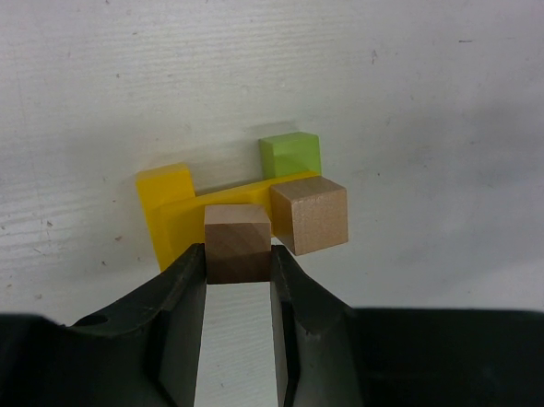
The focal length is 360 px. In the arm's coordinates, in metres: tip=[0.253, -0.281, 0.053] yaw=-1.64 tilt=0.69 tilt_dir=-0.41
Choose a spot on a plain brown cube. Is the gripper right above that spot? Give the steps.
Plain brown cube: pixel (309, 207)
Where the gripper would land: (235, 270)
Error right in the picture: about 0.029 m
Error up in the picture: about 0.026 m
Picture right, in the arm's axes = (cos(yaw), sin(yaw)) = (cos(-1.64), sin(-1.64)) = (-0.069, -0.998)
Picture up, in the arm's axes = (-sin(yaw), cos(yaw)) = (0.998, -0.069)
Move = error right * picture right + error up * picture up = 0.029 * (-0.069, -0.998) + 0.026 * (0.998, -0.069) = (0.024, -0.031) m
Goal = tip + move = (0.253, -0.281) + (0.024, -0.031) = (0.277, -0.312) m
Distance to move = sqrt(0.024^2 + (-0.031)^2) = 0.039 m
Lined up (within 0.02 m)? 0.039 >= 0.02, so no
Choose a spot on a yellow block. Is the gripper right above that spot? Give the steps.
Yellow block: pixel (176, 226)
Where the gripper would land: (235, 270)
Error right in the picture: about -0.022 m
Error up in the picture: about 0.015 m
Picture right, in the arm's axes = (cos(yaw), sin(yaw)) = (cos(-1.64), sin(-1.64)) = (-0.069, -0.998)
Picture up, in the arm's axes = (-sin(yaw), cos(yaw)) = (0.998, -0.069)
Move = error right * picture right + error up * picture up = -0.022 * (-0.069, -0.998) + 0.015 * (0.998, -0.069) = (0.016, 0.021) m
Goal = tip + move = (0.253, -0.281) + (0.016, 0.021) = (0.269, -0.260) m
Distance to move = sqrt(0.016^2 + 0.021^2) = 0.026 m
Lined up (within 0.02 m)? 0.026 >= 0.02, so no
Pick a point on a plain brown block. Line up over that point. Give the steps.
Plain brown block: pixel (237, 230)
Where the gripper would land: (235, 270)
Error right in the picture: about -0.001 m
Error up in the picture: about 0.019 m
Picture right, in the arm's axes = (cos(yaw), sin(yaw)) = (cos(-1.64), sin(-1.64)) = (-0.069, -0.998)
Picture up, in the arm's axes = (-sin(yaw), cos(yaw)) = (0.998, -0.069)
Move = error right * picture right + error up * picture up = -0.001 * (-0.069, -0.998) + 0.019 * (0.998, -0.069) = (0.019, 0.000) m
Goal = tip + move = (0.253, -0.281) + (0.019, 0.000) = (0.272, -0.281) m
Distance to move = sqrt(0.019^2 + 0.000^2) = 0.019 m
Lined up before moving (within 0.02 m)? 0.019 < 0.02, so yes
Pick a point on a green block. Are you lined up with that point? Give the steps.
Green block: pixel (290, 153)
Where the gripper would land: (235, 270)
Error right in the picture: about 0.034 m
Error up in the picture: about 0.045 m
Picture right, in the arm's axes = (cos(yaw), sin(yaw)) = (cos(-1.64), sin(-1.64)) = (-0.069, -0.998)
Picture up, in the arm's axes = (-sin(yaw), cos(yaw)) = (0.998, -0.069)
Move = error right * picture right + error up * picture up = 0.034 * (-0.069, -0.998) + 0.045 * (0.998, -0.069) = (0.043, -0.037) m
Goal = tip + move = (0.253, -0.281) + (0.043, -0.037) = (0.296, -0.318) m
Distance to move = sqrt(0.043^2 + (-0.037)^2) = 0.057 m
Lined up (within 0.02 m)? 0.057 >= 0.02, so no
